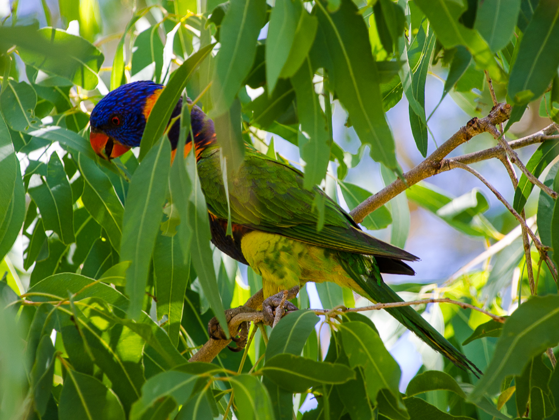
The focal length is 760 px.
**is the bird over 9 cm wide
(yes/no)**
No

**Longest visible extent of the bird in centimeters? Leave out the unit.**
30.0

